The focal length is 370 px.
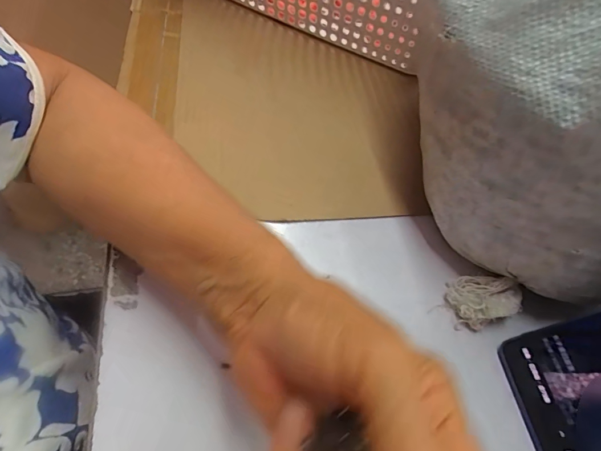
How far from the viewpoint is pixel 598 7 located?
0.167 meters

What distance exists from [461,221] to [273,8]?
0.311m

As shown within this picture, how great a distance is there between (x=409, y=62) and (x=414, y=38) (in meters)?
0.030

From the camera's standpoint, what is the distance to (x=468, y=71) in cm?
19.9

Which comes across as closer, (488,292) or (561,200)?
(561,200)

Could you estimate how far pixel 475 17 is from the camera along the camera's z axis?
195 millimetres

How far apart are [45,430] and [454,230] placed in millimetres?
287

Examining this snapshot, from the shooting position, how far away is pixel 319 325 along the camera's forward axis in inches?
5.33

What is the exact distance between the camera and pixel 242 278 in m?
0.174

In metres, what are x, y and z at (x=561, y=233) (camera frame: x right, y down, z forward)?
(0.145, 0.004, 0.206)

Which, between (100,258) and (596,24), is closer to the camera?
(596,24)

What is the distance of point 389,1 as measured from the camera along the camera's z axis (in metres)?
0.338

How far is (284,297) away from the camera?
153mm

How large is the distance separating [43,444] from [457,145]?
30.0 centimetres

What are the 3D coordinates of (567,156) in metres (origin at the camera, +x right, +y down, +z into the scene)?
(0.129, -0.033, 0.179)

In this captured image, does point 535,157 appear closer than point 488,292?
Yes

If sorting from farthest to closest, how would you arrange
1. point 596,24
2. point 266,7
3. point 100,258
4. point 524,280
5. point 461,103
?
point 100,258 > point 266,7 > point 524,280 > point 461,103 > point 596,24

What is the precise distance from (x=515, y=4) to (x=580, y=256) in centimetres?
13.9

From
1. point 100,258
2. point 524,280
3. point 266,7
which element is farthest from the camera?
point 100,258

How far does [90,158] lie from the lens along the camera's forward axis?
0.219 metres

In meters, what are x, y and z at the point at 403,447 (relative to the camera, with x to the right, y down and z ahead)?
(0.030, 0.064, 0.108)

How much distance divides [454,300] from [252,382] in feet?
0.540

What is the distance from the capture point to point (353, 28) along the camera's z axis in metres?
0.382
